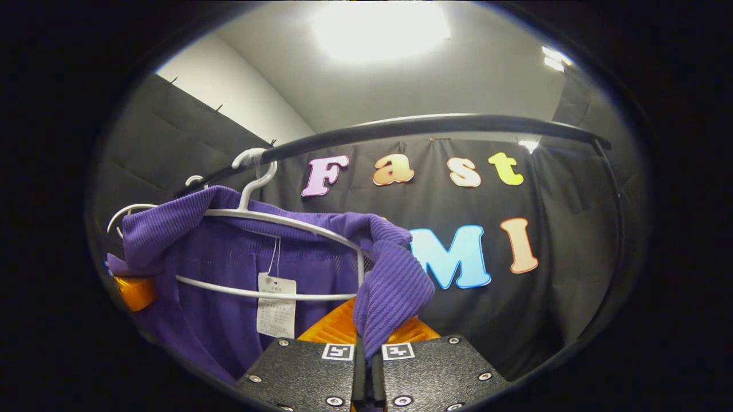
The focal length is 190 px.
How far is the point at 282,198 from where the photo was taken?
3.529ft

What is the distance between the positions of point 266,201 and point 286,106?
159.6cm

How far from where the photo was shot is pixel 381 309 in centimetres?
9.2

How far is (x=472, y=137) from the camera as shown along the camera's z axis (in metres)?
2.302

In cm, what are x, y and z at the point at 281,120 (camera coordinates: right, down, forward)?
(-98.3, -116.6, 169.2)

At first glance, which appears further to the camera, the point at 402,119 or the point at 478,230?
the point at 478,230

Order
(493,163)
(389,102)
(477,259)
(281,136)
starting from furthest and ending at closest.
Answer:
1. (389,102)
2. (281,136)
3. (493,163)
4. (477,259)

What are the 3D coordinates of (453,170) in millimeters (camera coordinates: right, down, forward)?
(492, -263, 952)

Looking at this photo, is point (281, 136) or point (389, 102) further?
point (389, 102)

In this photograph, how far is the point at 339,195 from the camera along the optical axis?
3.370 feet

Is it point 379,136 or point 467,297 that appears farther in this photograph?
point 467,297

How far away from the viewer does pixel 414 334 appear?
0.263 feet

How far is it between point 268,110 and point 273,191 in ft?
3.984

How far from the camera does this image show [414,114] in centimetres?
213.0

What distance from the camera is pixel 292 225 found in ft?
0.640

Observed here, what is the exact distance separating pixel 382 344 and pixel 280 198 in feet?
3.797

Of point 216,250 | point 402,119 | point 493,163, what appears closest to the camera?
point 402,119

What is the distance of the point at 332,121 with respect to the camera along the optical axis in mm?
2307

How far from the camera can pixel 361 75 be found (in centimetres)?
148.8

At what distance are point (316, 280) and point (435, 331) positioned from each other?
0.637 m

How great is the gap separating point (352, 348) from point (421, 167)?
1068 mm

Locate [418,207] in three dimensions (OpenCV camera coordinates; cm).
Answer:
(25.0, -1.7, 88.1)

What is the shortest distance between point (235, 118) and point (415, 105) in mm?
2061
